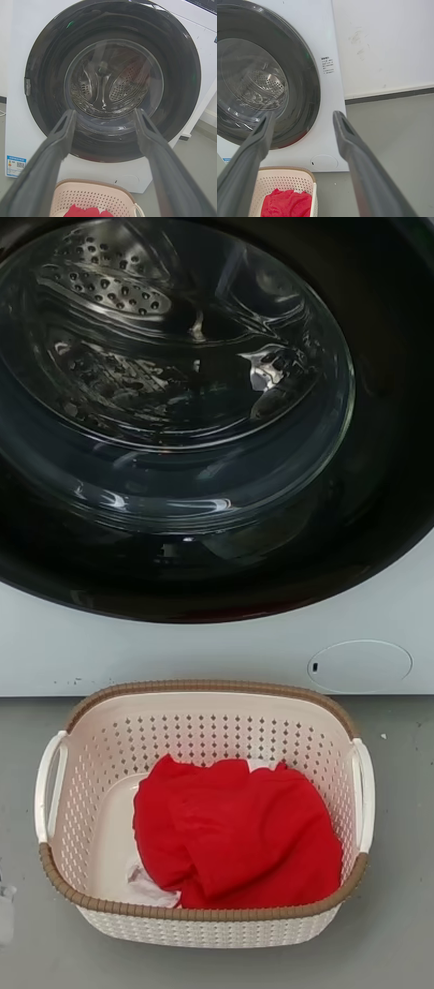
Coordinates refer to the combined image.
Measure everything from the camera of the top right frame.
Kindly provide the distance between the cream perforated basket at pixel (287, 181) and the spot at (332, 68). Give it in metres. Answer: 0.488
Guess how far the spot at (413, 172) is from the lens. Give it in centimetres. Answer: 67.2
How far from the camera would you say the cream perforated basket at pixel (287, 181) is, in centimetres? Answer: 60.6
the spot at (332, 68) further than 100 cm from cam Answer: Nope.
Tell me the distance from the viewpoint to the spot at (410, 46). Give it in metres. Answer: 0.978
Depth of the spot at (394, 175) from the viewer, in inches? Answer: 26.0
